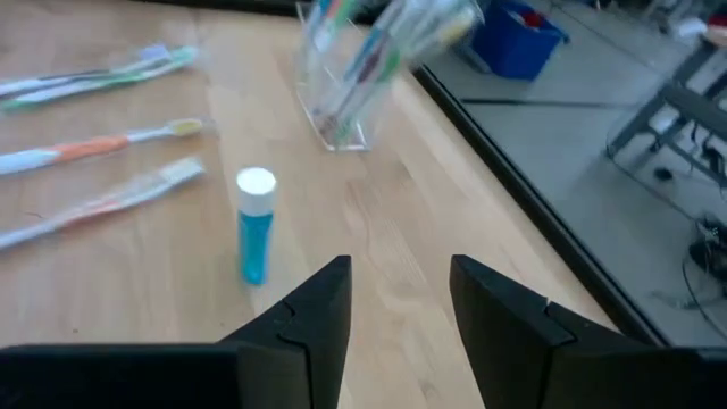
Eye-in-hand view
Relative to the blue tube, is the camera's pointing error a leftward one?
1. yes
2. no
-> 2.
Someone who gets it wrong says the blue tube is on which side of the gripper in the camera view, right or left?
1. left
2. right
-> 2.
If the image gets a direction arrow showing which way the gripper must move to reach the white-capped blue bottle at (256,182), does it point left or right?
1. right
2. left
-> 2.
